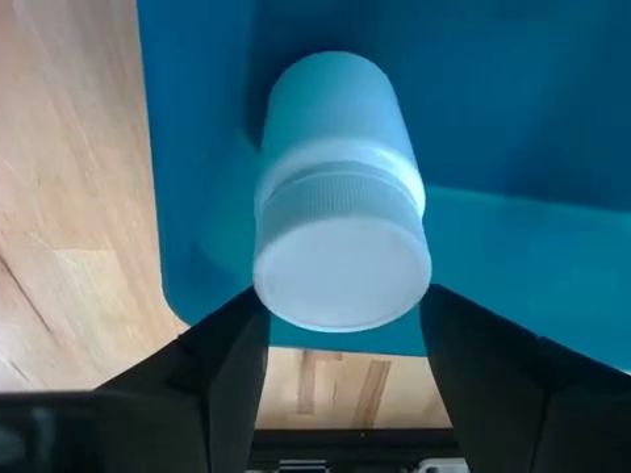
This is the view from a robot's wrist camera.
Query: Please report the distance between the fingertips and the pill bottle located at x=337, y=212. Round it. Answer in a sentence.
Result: The pill bottle located at x=337, y=212 lies roughly 4 cm from the fingertips.
